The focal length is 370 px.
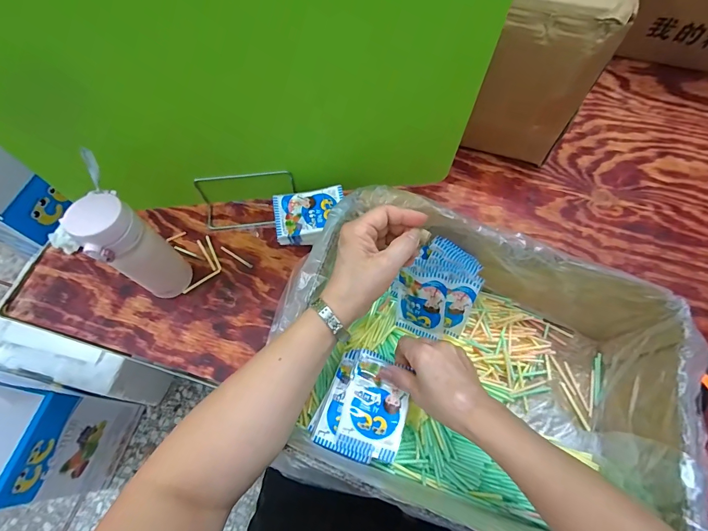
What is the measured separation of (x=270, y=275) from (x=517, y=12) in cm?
48.5

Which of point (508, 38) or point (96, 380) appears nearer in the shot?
point (508, 38)

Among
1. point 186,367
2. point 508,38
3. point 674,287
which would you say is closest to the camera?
point 508,38

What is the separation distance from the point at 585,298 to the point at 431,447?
0.26 meters

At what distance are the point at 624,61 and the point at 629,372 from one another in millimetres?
729

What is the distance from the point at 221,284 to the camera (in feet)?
1.93

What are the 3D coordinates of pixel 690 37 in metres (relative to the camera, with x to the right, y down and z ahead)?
(0.672, -0.454, 0.747)

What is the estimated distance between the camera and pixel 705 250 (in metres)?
0.62

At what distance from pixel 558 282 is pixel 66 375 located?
1070 millimetres

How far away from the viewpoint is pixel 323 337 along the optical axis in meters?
0.35

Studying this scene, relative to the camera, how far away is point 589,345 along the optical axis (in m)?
0.53

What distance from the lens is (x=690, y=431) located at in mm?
361

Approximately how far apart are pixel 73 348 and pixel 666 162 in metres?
1.35

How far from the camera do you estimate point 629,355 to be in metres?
0.46

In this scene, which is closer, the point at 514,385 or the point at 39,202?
the point at 514,385

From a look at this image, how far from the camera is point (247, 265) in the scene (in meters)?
0.60

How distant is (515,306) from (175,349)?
492 mm

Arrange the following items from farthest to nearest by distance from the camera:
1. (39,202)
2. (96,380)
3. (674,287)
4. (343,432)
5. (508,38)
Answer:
(96,380), (39,202), (674,287), (508,38), (343,432)

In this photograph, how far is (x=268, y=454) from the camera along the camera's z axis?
32.8 centimetres

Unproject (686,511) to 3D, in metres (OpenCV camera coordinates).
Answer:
(0.291, 0.216, 0.327)

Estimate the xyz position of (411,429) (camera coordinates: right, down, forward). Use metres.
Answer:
(0.068, 0.193, 0.441)

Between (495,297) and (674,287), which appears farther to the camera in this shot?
(674,287)

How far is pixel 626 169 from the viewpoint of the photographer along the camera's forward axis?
0.69 meters
